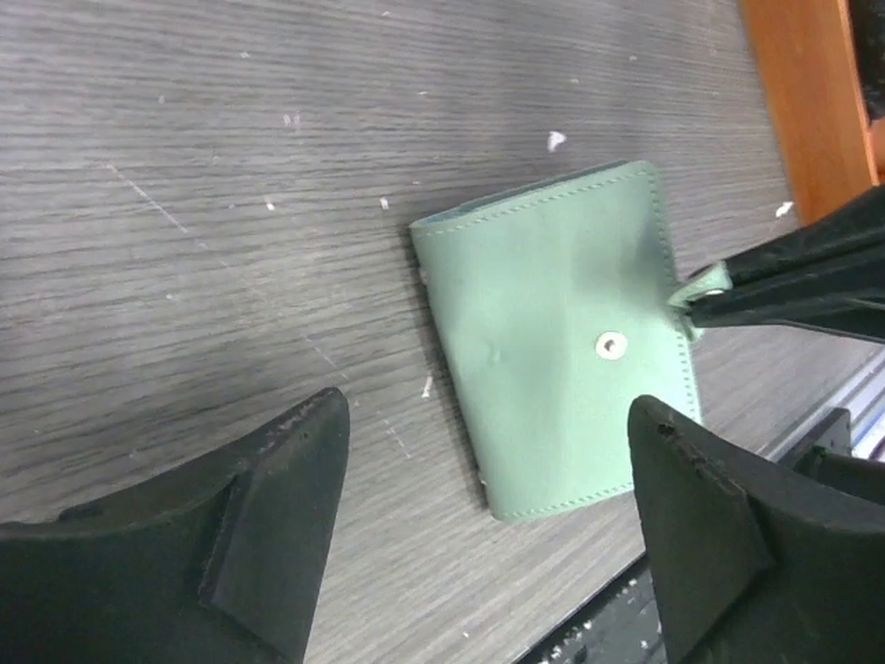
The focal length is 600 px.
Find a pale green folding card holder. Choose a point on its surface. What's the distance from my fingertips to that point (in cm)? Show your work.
Where the fingertips would meet: pixel (486, 407), depth ≈ 14.9 cm
Pale green folding card holder: pixel (546, 263), depth ≈ 17.7 cm
Ahead = object depth - fingertip depth = 17.7 - 14.9 = 2.8 cm
Right of the fingertips ≈ 1.7 cm
Down from the fingertips ≈ -3.9 cm
Distance = √(ahead² + right² + down²) = √(2.8² + 1.7² + (-3.9)²) = 5.1 cm
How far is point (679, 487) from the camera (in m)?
0.11
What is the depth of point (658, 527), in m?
0.12
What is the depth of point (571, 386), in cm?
18.5
